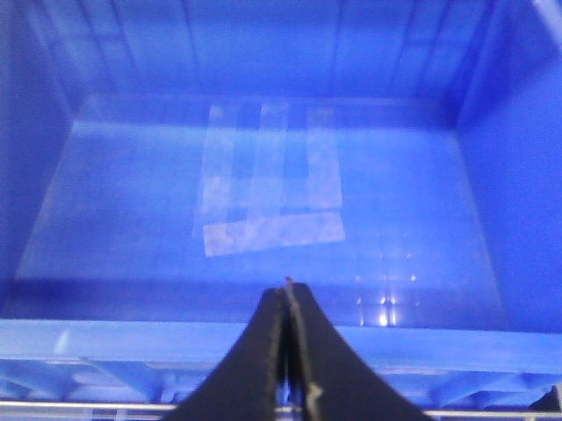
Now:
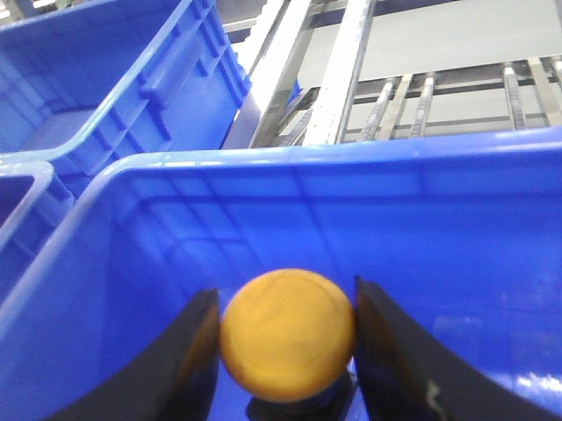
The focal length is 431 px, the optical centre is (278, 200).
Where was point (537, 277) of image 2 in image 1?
[323, 65]
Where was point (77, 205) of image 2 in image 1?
out of view
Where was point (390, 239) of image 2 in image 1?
[237, 32]
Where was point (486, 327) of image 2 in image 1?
[294, 110]
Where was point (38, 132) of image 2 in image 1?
out of view
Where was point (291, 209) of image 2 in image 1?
[168, 1]
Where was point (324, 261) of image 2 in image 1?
[188, 58]
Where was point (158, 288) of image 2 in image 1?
[44, 74]
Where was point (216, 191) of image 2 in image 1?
out of view
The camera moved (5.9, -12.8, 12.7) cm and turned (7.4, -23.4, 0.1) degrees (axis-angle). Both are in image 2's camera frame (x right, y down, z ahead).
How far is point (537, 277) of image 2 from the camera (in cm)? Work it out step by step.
Same point in image 1: (323, 65)
Lens distortion: small
Without the rotation = (323, 65) rotated by (-7.4, 23.4, -0.1) degrees = (515, 110)
Shift in y = 110 - 277 = -167 px
Pixels from centre = 110 - 200 = -90 px
Depth = (focal length * move down - pixels from centre * move ahead) / shift = (431 * (-12.8) - (-90) * 12.7) / (-167) = (-5516.8 - (-1143)) / (-167) = -4373.8 / (-167) = 26.2 cm
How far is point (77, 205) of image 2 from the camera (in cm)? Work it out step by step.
Same point in image 1: out of view, so can't triangulate
Estimated depth: about 28.5 cm
